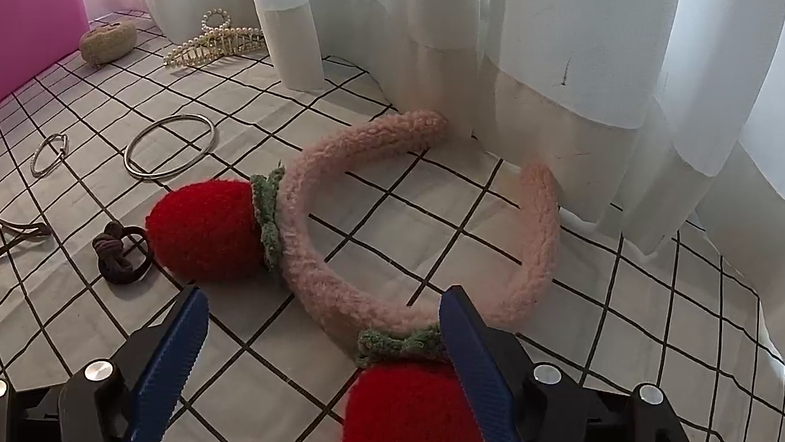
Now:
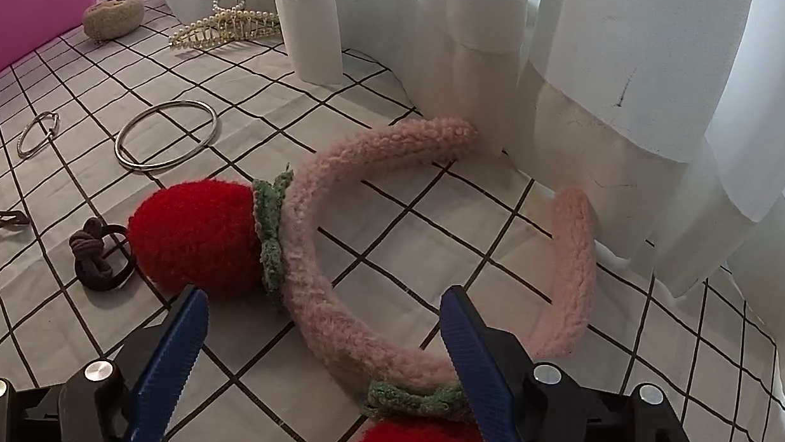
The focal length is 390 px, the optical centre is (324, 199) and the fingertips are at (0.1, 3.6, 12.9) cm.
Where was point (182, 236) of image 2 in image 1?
[194, 227]
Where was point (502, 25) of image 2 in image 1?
[457, 25]
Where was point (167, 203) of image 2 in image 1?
[179, 202]
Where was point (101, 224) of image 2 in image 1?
[119, 227]
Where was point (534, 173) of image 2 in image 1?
[501, 153]
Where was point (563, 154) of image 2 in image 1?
[523, 132]
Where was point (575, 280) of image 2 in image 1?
[538, 240]
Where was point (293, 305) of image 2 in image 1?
[291, 275]
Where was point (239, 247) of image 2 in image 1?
[243, 230]
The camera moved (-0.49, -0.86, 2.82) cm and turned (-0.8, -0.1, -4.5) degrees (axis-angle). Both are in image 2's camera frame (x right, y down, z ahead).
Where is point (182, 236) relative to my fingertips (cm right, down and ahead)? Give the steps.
In image 1: (194, 227)
Lens distortion: small
Without the rotation = (194, 227) rotated by (0.8, 0.1, 4.5) degrees = (193, 211)
Parallax in y = 211 - 236 = -25 px
Pixels from centre = 211 - 199 = 12 px
Depth = (focal length * move down - pixels from centre * move ahead) / parallax = (390 * (-0.86) - 12 * 2.82) / (-25) = (-335.4 - 33.84) / (-25) = -369.24 / (-25) = 14.8 cm
Right of the camera: about -5.7 cm
Down from the camera: about 1.4 cm
Offset = (right, down, depth) - fingertips = (-5.7, 1.4, 14.8) - (0.1, 3.6, 12.9) = (-5.8, -2.2, 1.9) cm
Is that point where the fingertips would close? no
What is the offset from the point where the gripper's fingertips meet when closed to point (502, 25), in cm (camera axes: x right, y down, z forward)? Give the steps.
In image 1: (457, 25)
Lens distortion: too large to triangulate
Depth: about 15.8 cm
Right of the camera: about 8.5 cm
Down from the camera: about -8.3 cm
Offset = (right, down, depth) - fingertips = (8.5, -8.3, 15.8) - (0.1, 3.6, 12.9) = (8.4, -11.9, 2.9) cm
Is that point where the fingertips would close? no
